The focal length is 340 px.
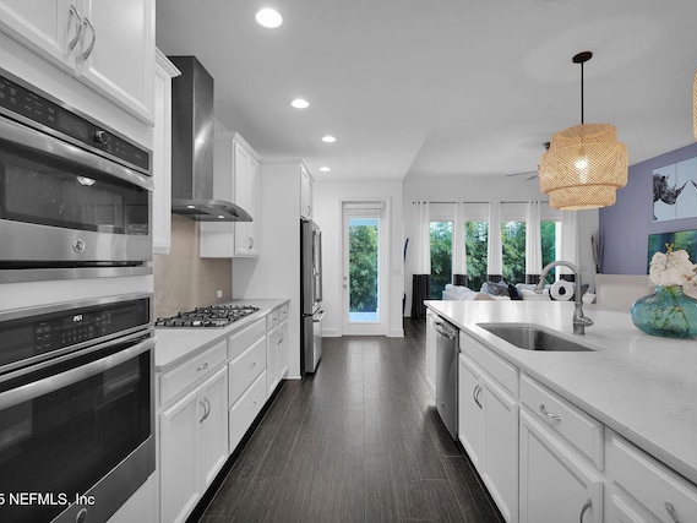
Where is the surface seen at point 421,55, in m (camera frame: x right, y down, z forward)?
(0.49, -1.37, 2.24)

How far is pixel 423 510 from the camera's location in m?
1.71

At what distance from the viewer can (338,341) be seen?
5.37m

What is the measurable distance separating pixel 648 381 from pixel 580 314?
0.75m

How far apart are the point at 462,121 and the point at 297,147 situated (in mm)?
1902

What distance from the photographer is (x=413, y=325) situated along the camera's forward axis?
6476 millimetres

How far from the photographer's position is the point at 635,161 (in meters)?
5.85

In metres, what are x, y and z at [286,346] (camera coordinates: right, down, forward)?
(-0.66, 0.90, 3.60)

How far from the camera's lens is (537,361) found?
127cm

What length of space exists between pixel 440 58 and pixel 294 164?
1.88 meters

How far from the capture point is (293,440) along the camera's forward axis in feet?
7.88

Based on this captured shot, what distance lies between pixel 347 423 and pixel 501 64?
290cm

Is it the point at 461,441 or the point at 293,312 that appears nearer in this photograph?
the point at 461,441

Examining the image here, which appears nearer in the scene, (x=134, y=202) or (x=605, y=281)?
(x=134, y=202)

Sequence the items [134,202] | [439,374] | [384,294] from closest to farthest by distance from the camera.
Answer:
[134,202] → [439,374] → [384,294]

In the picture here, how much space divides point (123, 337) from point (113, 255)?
252mm

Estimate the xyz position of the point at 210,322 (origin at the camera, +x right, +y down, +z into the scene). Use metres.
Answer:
(-0.84, 0.37, 2.07)

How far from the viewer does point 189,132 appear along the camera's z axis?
2096 mm

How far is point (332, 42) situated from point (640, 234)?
21.6ft

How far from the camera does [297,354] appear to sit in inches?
143

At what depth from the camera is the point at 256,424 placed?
8.62 ft

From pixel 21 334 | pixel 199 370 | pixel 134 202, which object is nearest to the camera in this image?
pixel 21 334

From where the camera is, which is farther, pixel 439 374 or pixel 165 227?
pixel 439 374
